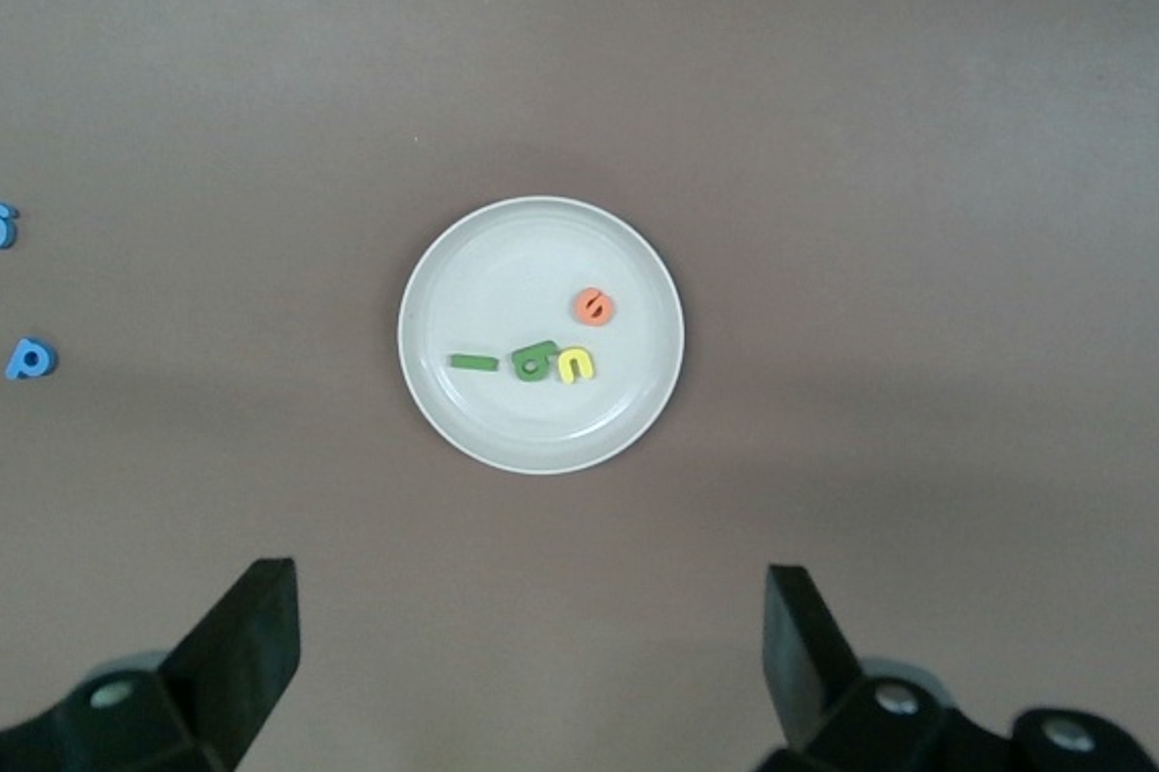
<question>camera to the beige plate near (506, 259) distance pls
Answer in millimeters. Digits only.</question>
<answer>564</answer>
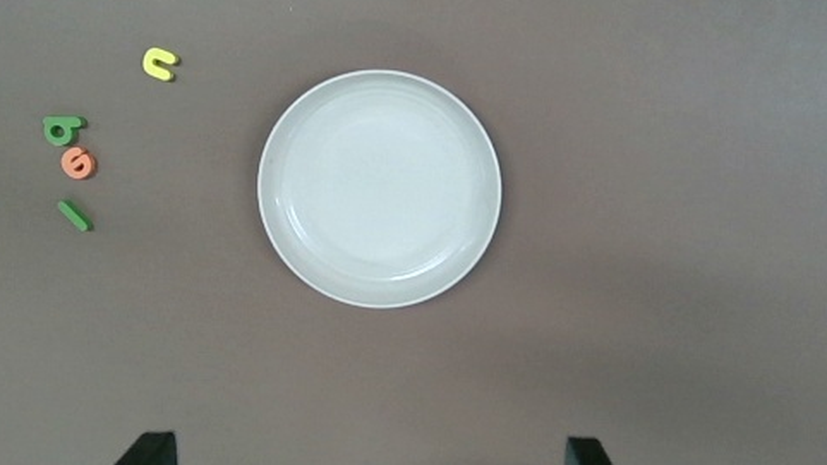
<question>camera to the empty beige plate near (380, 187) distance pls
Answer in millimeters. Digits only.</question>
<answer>561</answer>
